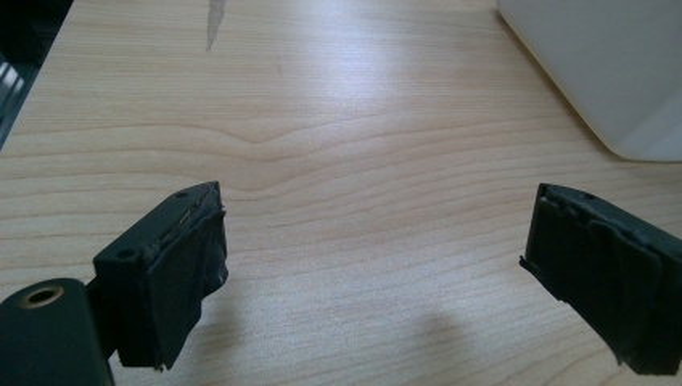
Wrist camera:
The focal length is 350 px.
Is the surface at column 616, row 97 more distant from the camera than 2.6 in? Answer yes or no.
yes
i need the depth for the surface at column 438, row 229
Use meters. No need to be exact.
0.13 m
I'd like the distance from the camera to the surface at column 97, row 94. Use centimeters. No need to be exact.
14 cm
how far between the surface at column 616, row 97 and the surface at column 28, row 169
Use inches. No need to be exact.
9 in
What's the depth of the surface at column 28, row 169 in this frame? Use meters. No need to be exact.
0.11 m
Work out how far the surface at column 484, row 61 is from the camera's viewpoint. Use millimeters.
206 mm
